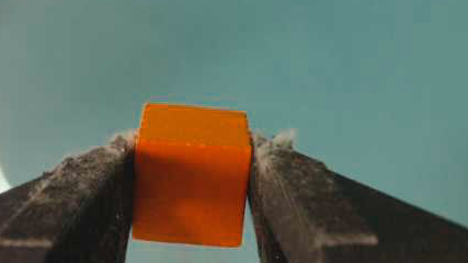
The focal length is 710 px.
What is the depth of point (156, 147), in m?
0.139
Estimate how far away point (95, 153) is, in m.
0.139
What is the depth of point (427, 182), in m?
0.329
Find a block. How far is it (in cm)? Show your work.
Location: (191, 174)
Edges: (186, 243), (197, 107)
Size in the image = √((197 − 186)² + (243 − 107)²) = 136 px
True size ≈ 2.9 cm
Distance from the camera = focal length × true size / size in the image = 710 × 2.9 / 136 = 15.1 cm
